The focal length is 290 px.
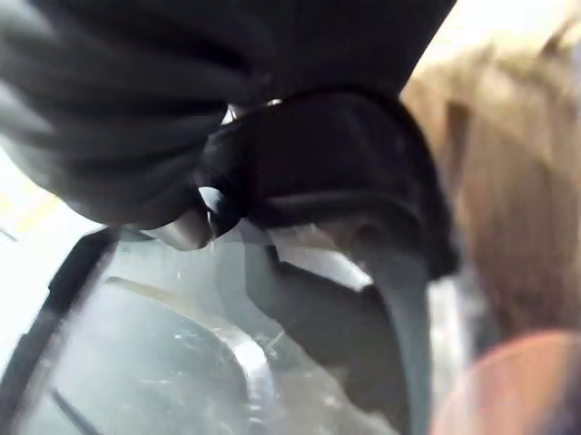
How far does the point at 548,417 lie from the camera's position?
90 millimetres

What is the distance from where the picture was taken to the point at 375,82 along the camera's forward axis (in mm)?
79

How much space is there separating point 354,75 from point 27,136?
7.0 cm

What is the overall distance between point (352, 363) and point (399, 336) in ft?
0.065

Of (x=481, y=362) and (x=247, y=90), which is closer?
(x=247, y=90)

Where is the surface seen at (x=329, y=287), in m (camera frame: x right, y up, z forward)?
(0.021, -0.023, 0.115)

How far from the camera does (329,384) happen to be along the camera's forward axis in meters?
0.106

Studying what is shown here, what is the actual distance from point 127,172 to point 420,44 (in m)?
0.077

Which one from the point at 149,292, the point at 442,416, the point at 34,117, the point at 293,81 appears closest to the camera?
the point at 34,117

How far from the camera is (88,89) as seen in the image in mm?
43

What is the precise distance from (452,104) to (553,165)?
0.056 meters

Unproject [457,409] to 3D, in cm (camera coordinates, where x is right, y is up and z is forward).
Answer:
(5.9, -5.8, 9.4)

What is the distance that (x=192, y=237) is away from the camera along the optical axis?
0.099m

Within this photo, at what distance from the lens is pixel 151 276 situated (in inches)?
6.05

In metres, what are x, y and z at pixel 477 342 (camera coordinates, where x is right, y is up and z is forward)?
(0.072, -0.040, 0.103)

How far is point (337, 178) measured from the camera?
4.67 inches

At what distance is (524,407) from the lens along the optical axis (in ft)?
0.306

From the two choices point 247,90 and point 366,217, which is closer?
point 247,90

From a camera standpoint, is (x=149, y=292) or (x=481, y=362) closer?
(x=481, y=362)

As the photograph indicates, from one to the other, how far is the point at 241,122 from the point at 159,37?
0.265 ft

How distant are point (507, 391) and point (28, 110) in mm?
146

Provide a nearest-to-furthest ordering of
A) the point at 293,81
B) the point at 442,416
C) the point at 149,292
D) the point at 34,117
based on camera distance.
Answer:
1. the point at 34,117
2. the point at 293,81
3. the point at 442,416
4. the point at 149,292

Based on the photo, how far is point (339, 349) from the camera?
0.356 feet
